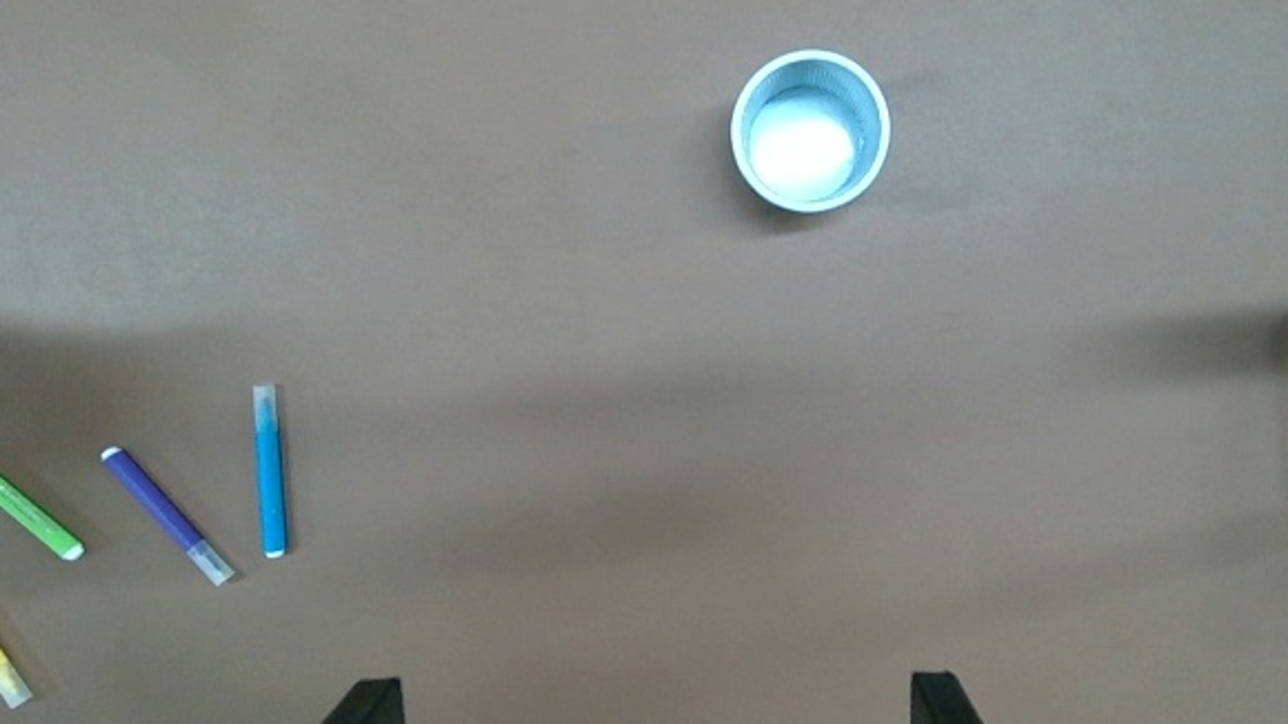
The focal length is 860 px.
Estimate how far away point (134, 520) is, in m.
0.66
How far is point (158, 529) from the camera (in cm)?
66.1
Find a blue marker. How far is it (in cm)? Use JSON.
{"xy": [121, 463], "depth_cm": 64.3}
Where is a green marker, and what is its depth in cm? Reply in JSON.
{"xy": [16, 505], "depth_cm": 65.3}
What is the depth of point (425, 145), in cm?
60.0
